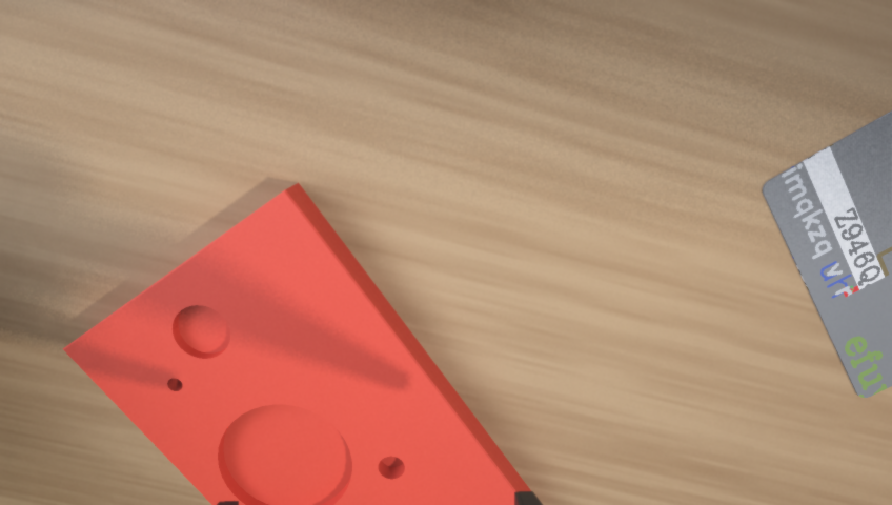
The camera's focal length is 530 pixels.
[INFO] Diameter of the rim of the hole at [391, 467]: 0.9 centimeters
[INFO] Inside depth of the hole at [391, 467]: 0.6 centimeters
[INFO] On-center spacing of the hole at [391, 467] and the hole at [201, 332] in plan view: 7.4 centimeters
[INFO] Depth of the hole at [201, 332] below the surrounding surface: 0.4 centimeters
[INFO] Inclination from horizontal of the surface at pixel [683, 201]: 0 deg
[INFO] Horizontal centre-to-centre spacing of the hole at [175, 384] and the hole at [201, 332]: 2.1 centimeters
